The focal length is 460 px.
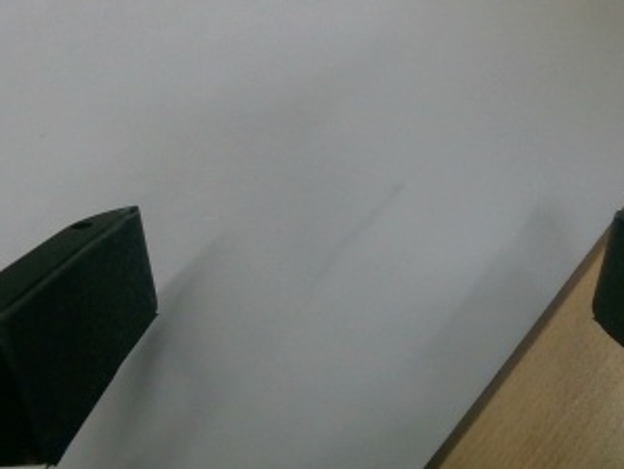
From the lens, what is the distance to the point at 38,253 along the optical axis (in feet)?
0.23

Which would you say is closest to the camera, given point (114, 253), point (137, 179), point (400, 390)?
point (114, 253)

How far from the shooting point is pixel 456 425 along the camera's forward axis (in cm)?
9.6

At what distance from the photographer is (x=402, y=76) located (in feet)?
0.43

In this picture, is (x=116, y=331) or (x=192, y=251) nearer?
(x=116, y=331)

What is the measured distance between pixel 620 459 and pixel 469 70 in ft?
0.36

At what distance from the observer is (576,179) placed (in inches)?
4.62

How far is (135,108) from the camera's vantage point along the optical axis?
0.13m

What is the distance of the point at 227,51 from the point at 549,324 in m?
0.12

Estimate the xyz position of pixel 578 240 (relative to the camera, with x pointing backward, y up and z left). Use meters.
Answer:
(-0.111, -0.002, -0.068)

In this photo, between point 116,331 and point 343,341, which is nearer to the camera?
point 116,331

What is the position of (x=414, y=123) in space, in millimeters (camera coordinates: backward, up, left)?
(-126, 31, -29)

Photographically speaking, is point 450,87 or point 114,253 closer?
point 114,253

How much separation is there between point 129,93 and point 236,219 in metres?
0.05

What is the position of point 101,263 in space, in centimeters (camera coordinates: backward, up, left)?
(-7.2, -0.5, 3.2)

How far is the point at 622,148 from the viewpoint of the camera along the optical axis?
12.1 cm

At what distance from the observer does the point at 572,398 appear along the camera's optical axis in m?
0.11

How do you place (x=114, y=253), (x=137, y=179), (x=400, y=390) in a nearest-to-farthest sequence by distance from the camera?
(x=114, y=253), (x=400, y=390), (x=137, y=179)

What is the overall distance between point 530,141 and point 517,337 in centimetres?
5.5

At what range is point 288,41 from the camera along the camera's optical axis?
0.454 ft

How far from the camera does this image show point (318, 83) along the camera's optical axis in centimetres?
13.2

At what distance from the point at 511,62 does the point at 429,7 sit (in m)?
0.03

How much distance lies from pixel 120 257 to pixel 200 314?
0.03 metres
